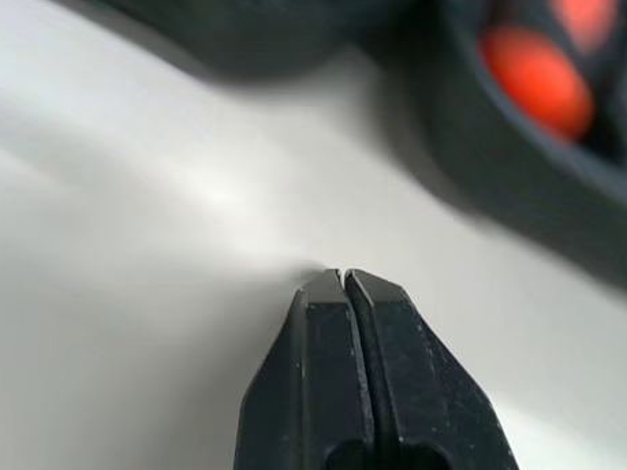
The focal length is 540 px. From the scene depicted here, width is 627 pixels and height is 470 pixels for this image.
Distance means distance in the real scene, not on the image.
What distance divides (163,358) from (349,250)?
0.042 meters

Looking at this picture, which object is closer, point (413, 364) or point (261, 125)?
point (413, 364)

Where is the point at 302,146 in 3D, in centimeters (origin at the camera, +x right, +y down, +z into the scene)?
(-0.2, -1.8, 11.2)

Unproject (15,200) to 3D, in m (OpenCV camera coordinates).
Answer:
(-0.052, -0.006, 0.094)

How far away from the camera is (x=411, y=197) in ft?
0.384

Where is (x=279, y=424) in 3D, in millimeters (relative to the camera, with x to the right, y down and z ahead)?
(-4, 22, 61)

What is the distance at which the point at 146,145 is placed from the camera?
0.102m

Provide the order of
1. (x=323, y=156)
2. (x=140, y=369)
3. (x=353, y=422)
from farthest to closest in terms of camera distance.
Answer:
(x=323, y=156) → (x=140, y=369) → (x=353, y=422)

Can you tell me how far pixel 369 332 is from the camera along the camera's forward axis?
0.235 feet

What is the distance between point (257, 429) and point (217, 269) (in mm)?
45

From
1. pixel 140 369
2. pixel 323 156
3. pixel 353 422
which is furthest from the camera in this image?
pixel 323 156

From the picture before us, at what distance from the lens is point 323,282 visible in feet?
0.278

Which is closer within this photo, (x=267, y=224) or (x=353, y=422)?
(x=353, y=422)

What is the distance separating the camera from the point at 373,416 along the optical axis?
0.204ft

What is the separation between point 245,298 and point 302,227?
1.8 cm

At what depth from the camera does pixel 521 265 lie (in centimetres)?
12.3

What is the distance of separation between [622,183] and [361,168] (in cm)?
5.0

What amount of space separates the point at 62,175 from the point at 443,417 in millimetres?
76

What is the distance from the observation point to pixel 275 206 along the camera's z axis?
0.108 metres

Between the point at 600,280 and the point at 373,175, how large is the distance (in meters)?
0.062

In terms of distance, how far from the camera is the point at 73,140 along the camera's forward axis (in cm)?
9.8

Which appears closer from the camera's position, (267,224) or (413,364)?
(413,364)

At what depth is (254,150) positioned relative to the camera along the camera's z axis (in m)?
0.109
